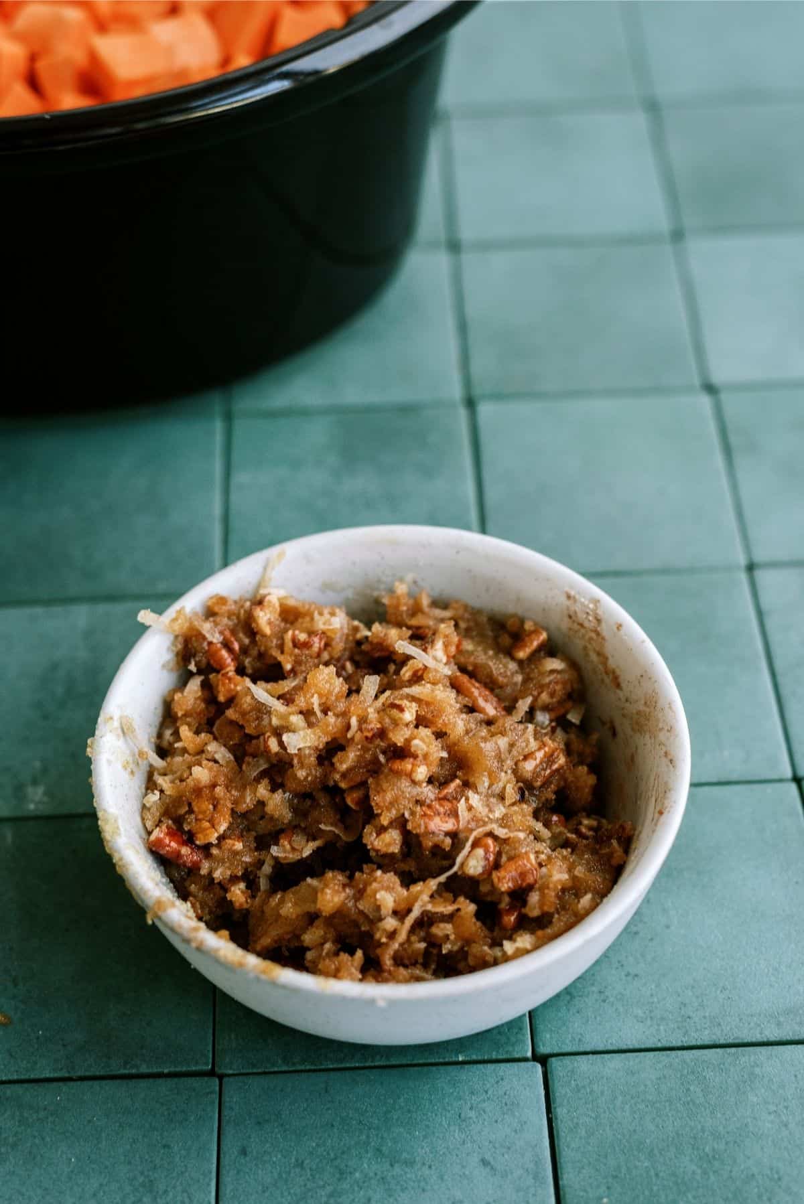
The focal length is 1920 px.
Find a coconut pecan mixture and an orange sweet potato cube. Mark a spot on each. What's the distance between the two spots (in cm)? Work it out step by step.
Coconut pecan mixture: pixel (378, 786), depth ≈ 49.9 cm
Orange sweet potato cube: pixel (130, 64), depth ≈ 60.9 cm
Gap across the image ≈ 23.3 cm
Depth gap = 60.9 − 49.9 = 11.0 cm
Straight-line distance = √(gap across the image² + depth gap²) = √(23.3² + 11.0²) = 25.8 cm
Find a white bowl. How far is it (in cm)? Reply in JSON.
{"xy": [484, 584], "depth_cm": 55.4}
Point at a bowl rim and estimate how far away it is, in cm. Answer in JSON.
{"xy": [390, 991], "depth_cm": 46.8}
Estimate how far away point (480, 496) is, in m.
0.68
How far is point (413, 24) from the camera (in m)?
0.58
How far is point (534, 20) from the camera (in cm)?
87.2
